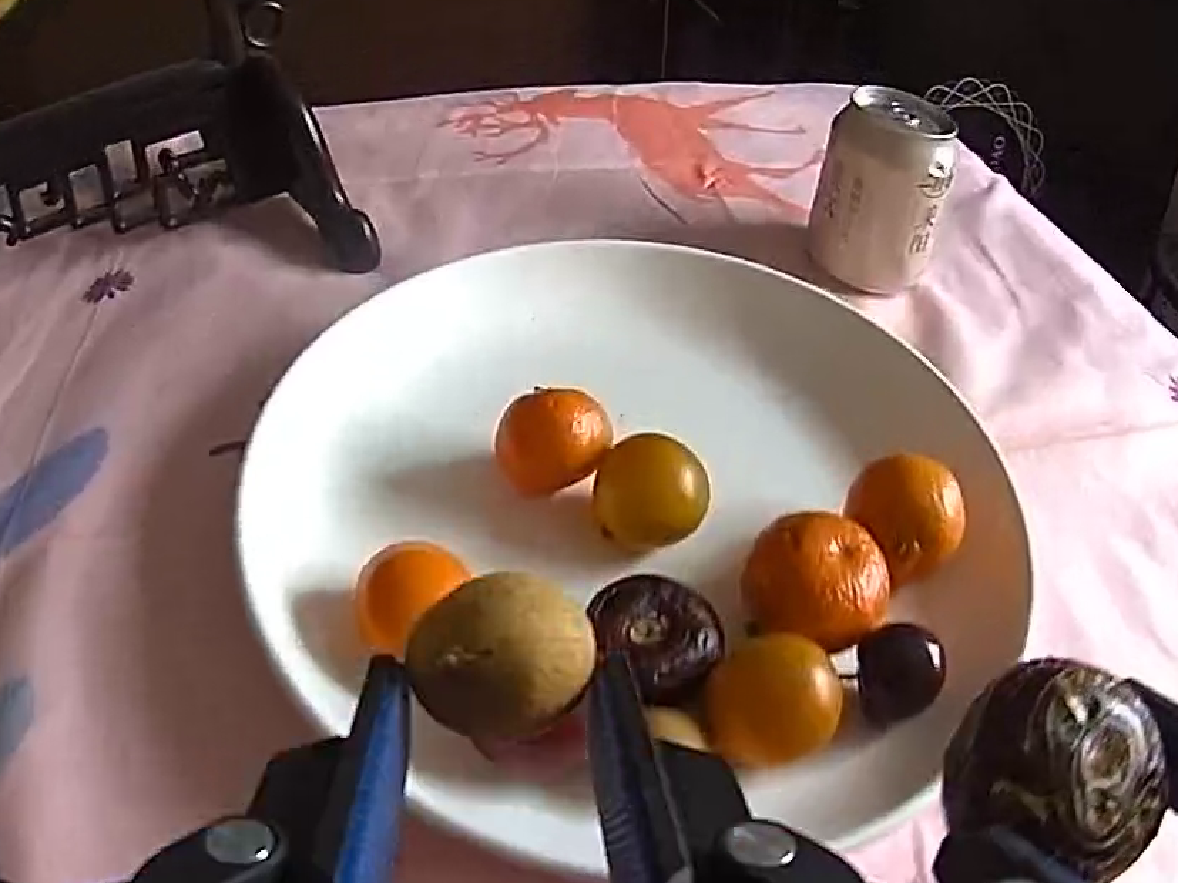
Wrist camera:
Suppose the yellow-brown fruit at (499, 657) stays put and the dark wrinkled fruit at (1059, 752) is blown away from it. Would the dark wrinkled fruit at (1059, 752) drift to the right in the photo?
Yes.
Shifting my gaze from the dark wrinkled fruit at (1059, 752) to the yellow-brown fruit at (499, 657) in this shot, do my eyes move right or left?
Left.
